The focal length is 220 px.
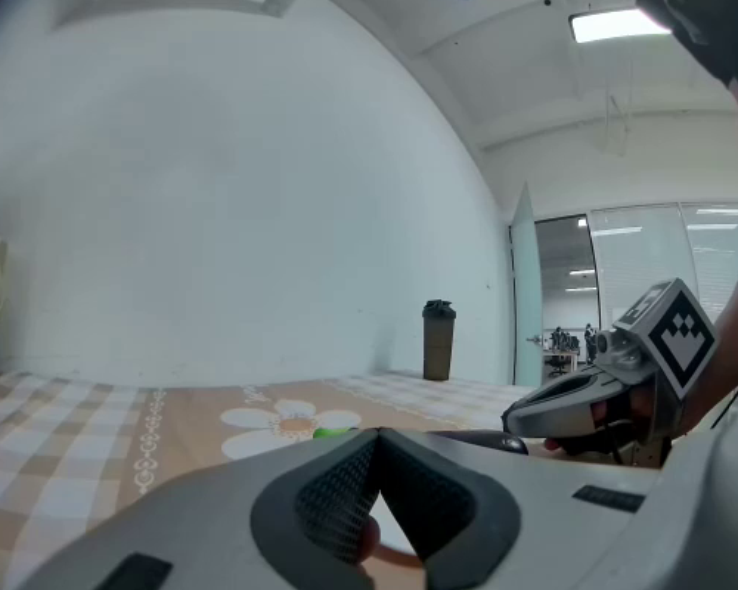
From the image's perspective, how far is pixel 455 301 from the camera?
107.4 centimetres

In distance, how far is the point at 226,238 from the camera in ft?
1.234

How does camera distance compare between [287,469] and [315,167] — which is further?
[315,167]

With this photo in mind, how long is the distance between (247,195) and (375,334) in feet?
1.556

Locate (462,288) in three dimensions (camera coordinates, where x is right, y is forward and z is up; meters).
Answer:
(0.514, 1.164, 0.042)

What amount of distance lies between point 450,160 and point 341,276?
1195 mm

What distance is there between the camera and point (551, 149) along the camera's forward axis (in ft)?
6.497

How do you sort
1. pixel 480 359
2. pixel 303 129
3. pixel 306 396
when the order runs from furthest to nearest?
pixel 480 359, pixel 303 129, pixel 306 396

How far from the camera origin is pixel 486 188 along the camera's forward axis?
1882 millimetres

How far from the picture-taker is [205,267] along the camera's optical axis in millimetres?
348

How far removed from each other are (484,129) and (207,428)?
318.5cm

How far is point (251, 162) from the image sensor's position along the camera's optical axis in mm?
413

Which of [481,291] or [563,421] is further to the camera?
[481,291]

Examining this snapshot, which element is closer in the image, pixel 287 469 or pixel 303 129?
pixel 287 469

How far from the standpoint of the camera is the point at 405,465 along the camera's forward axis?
0.072 m

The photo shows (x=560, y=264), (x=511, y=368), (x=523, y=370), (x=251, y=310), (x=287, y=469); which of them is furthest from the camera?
(x=560, y=264)

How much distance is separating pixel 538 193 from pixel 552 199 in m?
0.195

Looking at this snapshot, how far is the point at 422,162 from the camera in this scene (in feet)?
3.126

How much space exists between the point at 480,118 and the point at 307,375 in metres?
2.951

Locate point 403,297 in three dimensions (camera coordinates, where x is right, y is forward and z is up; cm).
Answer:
(11.8, 75.4, -0.7)

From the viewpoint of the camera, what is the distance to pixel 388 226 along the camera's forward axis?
2.387 feet

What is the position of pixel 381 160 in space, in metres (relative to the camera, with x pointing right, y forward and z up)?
(0.040, 0.730, 0.479)

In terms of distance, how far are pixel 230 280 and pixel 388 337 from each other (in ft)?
1.525
